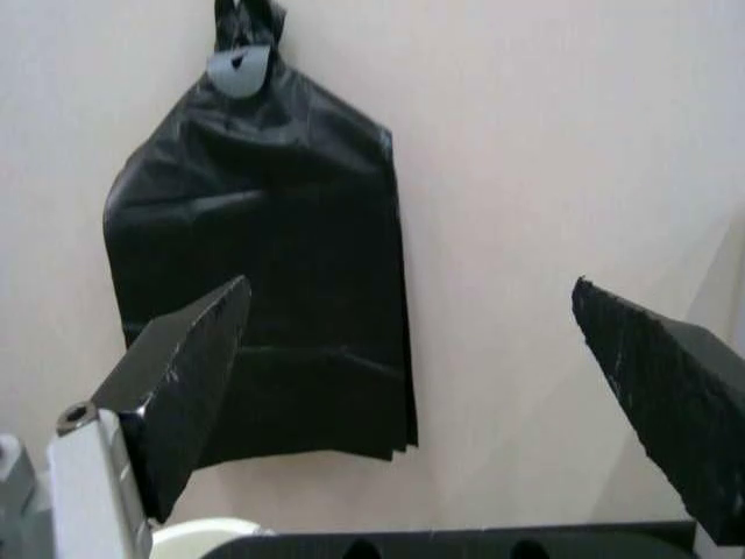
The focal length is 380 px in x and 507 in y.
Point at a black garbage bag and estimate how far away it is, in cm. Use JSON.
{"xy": [262, 181], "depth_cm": 39.2}
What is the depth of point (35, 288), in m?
0.527
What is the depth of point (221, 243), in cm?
40.2
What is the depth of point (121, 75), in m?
0.453
